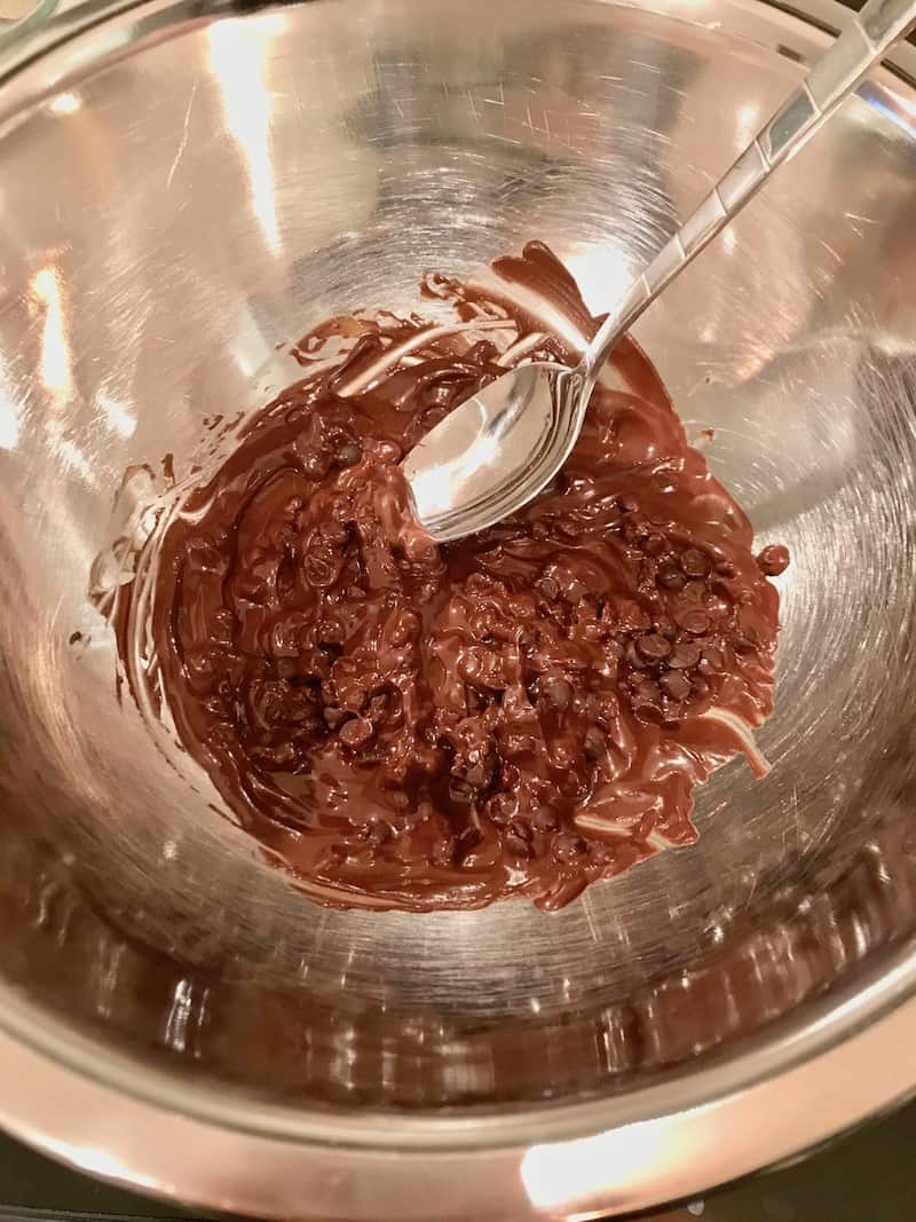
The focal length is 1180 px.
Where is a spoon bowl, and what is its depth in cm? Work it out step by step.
Location: (496, 449)
Endpoints: (420, 520), (582, 370)
Apparent span = √((582 − 420)² + (520 − 370)²) = 221 px
Real span ≈ 5.9 cm
Depth = focal length × real span ÷ apparent span = 1180 × 5.9 ÷ 221 = 31.5 cm
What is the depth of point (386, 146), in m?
0.312
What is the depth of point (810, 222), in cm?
30.3
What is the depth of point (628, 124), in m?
0.305
